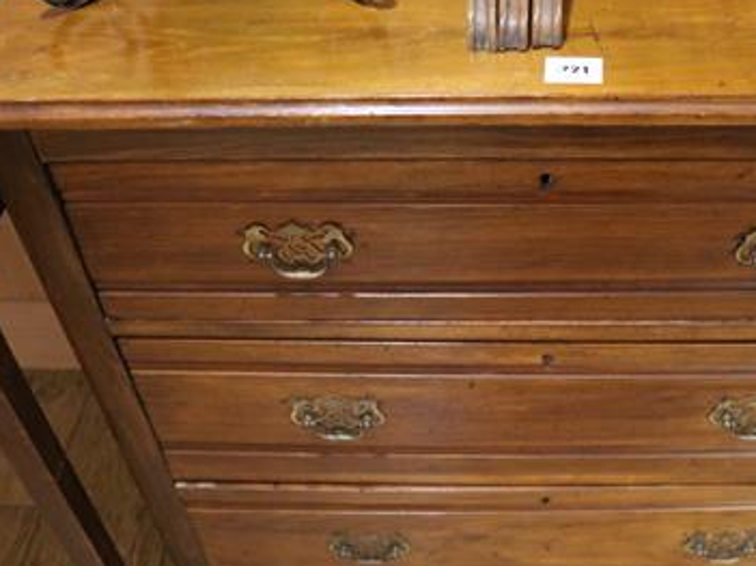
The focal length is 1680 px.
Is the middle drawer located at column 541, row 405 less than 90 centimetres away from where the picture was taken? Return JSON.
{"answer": false}

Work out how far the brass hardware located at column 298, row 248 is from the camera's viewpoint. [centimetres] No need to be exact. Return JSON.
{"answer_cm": 145}

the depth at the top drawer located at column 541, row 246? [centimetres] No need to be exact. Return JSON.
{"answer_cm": 145}

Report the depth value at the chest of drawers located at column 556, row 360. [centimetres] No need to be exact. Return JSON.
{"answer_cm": 155}

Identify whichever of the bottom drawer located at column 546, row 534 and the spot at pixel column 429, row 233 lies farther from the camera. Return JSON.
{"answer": "bottom drawer located at column 546, row 534"}

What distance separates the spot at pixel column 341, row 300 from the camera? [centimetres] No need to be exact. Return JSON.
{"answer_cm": 150}

